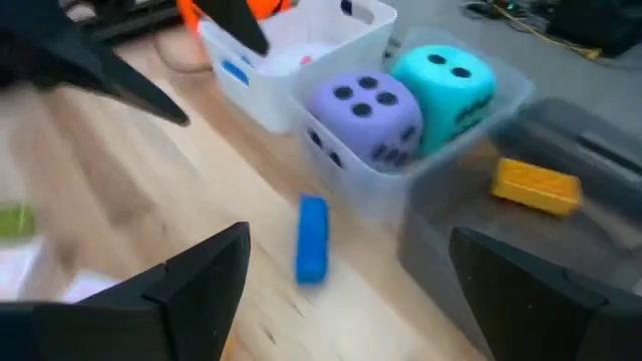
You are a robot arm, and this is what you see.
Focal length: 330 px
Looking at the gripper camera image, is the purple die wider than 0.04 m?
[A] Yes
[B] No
A
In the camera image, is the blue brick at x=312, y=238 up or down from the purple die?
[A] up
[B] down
B
